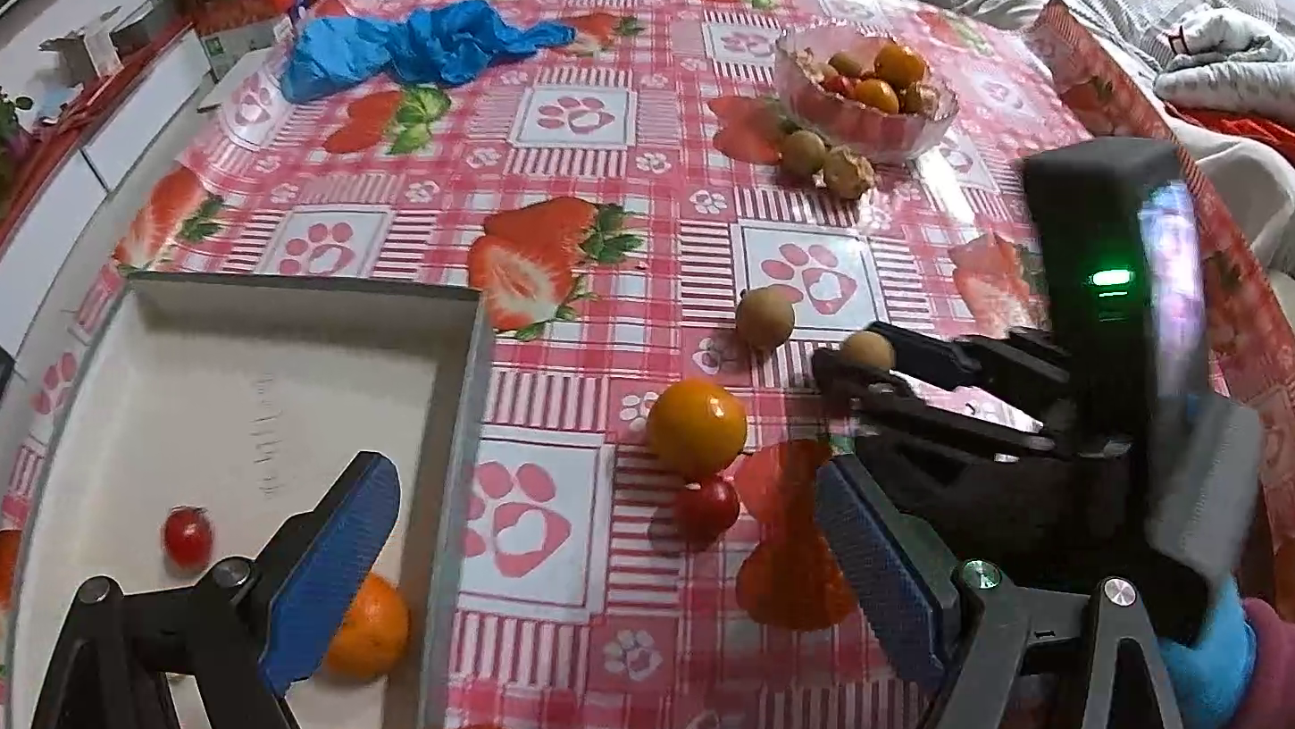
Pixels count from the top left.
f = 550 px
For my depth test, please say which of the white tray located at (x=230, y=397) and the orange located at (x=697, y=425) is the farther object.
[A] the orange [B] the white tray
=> B
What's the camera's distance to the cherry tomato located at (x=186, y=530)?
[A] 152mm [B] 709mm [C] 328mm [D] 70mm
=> A
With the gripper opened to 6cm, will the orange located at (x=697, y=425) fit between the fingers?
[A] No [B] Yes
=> B
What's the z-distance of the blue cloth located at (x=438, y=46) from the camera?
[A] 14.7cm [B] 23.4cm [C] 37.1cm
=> C
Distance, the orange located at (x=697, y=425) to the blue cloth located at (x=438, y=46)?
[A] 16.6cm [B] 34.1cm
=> B
